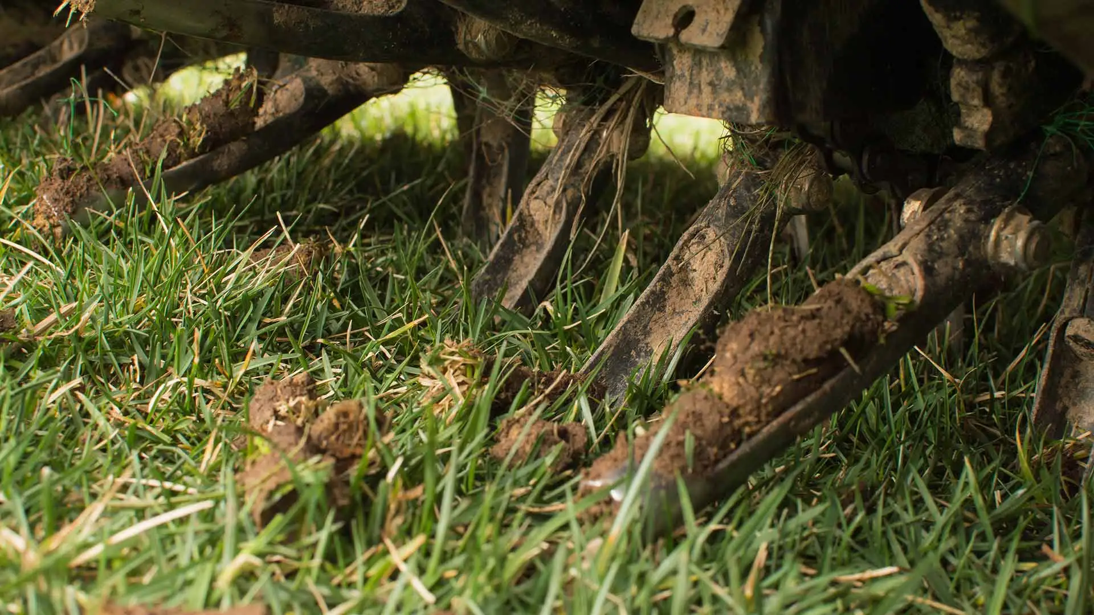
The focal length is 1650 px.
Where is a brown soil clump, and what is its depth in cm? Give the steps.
Position in the image: (759, 377)
Edges: (593, 476), (869, 294)
Apparent size = √((869 - 593)² + (476 - 294)²) = 331 px
Real size ≈ 12.0 cm
Depth = focal length · real size / apparent size = 1650 · 12.0 / 331 = 59.8 cm
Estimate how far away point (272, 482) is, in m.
0.59
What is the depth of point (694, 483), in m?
0.59
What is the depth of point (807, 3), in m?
0.63
